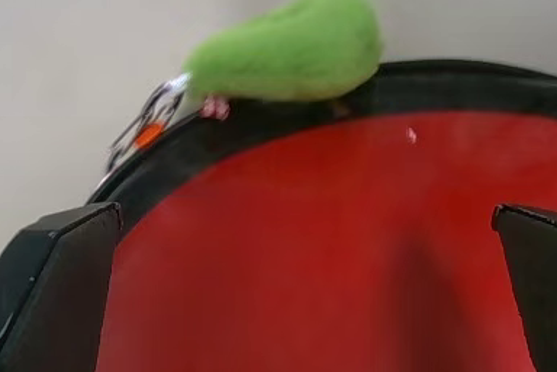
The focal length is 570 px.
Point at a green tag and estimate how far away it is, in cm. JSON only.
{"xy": [286, 48], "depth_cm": 15.5}
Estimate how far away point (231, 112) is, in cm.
16.8
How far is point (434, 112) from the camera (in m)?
0.149
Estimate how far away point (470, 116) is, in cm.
14.5
